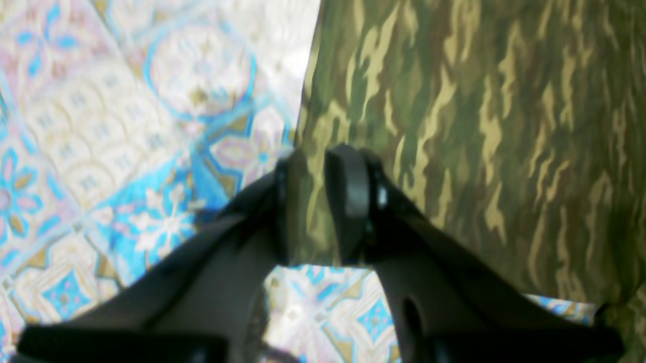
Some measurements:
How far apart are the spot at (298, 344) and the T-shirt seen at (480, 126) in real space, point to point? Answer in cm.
Roughly 26.4cm.
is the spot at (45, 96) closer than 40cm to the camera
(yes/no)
Yes.
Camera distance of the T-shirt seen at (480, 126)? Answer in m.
Roughly 0.273m.
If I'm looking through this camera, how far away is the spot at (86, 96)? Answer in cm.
Roughly 20.6cm.
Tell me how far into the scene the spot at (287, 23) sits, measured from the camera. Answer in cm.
Roughly 23.8cm.
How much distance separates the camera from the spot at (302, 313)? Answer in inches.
Roughly 9.0in.
